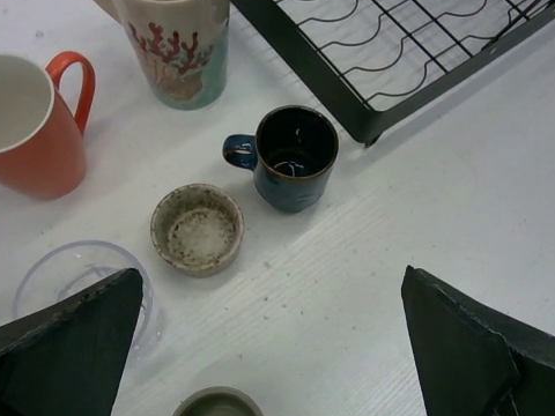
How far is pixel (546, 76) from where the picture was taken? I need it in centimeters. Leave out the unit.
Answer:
47.5
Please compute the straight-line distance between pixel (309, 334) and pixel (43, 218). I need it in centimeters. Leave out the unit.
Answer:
24.5
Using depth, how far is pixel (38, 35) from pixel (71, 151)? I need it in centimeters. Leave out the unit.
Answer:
17.9
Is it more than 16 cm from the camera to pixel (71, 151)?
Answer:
yes
